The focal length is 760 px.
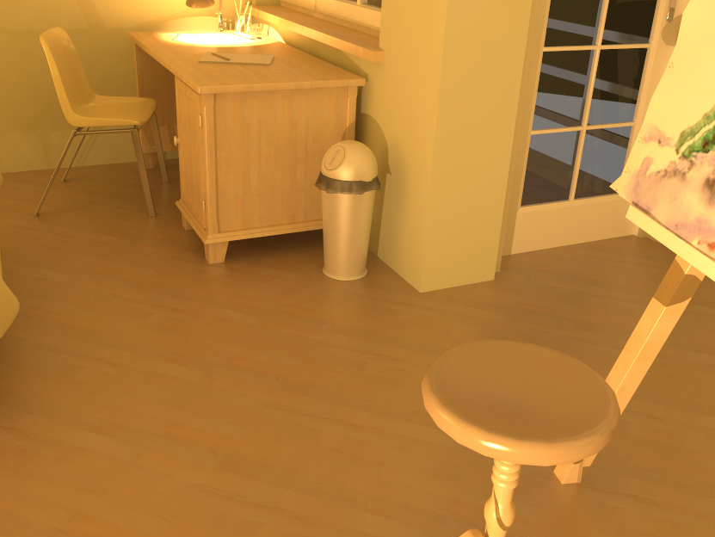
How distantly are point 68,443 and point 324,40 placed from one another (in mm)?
2024

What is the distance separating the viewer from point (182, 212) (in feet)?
10.8

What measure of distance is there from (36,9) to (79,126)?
85cm

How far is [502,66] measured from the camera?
2686mm

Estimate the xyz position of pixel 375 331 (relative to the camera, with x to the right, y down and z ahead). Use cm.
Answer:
(6, 22, 264)

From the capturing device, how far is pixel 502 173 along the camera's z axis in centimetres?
287

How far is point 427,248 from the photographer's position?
2.86 meters

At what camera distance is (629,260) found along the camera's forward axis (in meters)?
3.32

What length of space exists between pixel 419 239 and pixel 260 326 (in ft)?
2.28

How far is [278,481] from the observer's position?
6.30 feet

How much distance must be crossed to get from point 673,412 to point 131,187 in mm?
2764

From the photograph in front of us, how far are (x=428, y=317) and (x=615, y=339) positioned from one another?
650 millimetres

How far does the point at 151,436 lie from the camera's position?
6.74 ft

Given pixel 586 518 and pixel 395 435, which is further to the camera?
pixel 395 435

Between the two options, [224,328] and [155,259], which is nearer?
[224,328]

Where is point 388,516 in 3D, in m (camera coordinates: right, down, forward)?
(0.07, 0.59, 1.83)

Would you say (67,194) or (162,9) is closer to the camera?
(67,194)

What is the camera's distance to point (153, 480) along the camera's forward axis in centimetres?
190

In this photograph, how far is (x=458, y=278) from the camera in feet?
9.81

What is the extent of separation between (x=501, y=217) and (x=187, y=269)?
1.25m

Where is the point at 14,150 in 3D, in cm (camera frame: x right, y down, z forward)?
(-180, -62, 397)

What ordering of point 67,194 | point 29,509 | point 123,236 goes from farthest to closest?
point 67,194, point 123,236, point 29,509

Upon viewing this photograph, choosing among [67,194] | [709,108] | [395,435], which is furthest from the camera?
[67,194]
